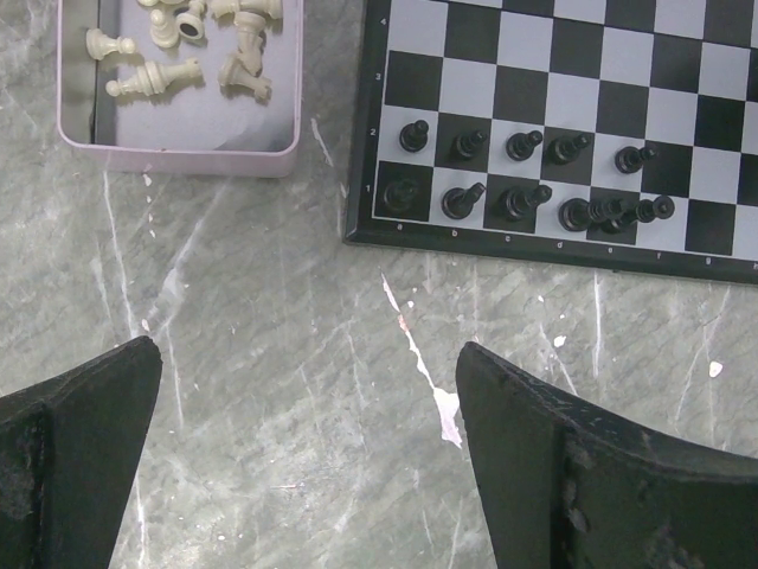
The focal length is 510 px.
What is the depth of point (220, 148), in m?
0.294
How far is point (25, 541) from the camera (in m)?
0.084
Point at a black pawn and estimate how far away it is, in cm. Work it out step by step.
Location: (525, 141)
Edges: (510, 157), (536, 130)
Span in pixels = √((536 - 510)² + (157 - 130)²) = 37 px
Real span ≈ 2.1 cm
Distance from the camera = focal length · real span / span in pixels = 510 · 2.1 / 37 = 28.9 cm
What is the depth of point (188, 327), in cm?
29.3
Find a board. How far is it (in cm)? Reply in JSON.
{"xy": [672, 76], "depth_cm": 30.2}
